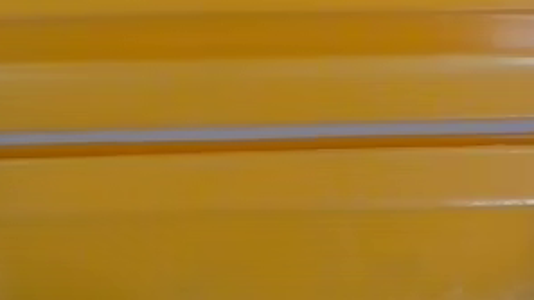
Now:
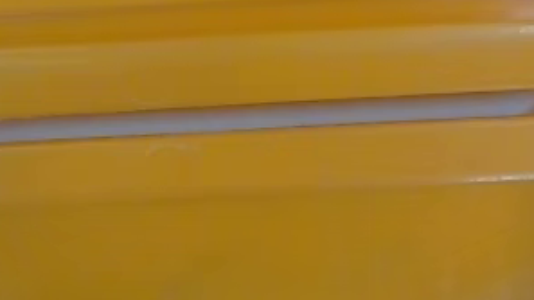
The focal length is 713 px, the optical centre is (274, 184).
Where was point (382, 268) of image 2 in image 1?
[392, 277]
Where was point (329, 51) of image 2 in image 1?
[365, 78]
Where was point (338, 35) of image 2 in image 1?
[374, 63]
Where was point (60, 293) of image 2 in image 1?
[75, 294]
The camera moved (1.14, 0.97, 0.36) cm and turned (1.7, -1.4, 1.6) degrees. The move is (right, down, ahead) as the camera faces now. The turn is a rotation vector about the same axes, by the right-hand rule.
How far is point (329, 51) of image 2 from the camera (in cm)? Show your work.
In image 1: (365, 78)
Lens distortion: small
Without the rotation = (365, 78) rotated by (-1.7, 1.4, -1.6) degrees = (380, 96)
Disparity in x = 380 - 329 = 51 px
Pixels from centre = 380 - 274 = 106 px
Depth = (focal length · move right - pixels from centre · move ahead) / disparity = (713 · 1.14 - 106 · 0.36) / 51 = (812.82 - 38.16) / 51 = 774.66 / 51 = 15.2 cm
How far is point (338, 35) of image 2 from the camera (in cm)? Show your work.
In image 1: (374, 63)
Lens distortion: small
Without the rotation = (374, 63) rotated by (-1.7, 1.4, -1.6) degrees = (388, 81)
Disparity in x = 388 - 338 = 50 px
Pixels from centre = 388 - 274 = 114 px
Depth = (focal length · move right - pixels from centre · move ahead) / disparity = (713 · 1.14 - 114 · 0.36) / 50 = (812.82 - 41.04) / 50 = 771.78 / 50 = 15.4 cm
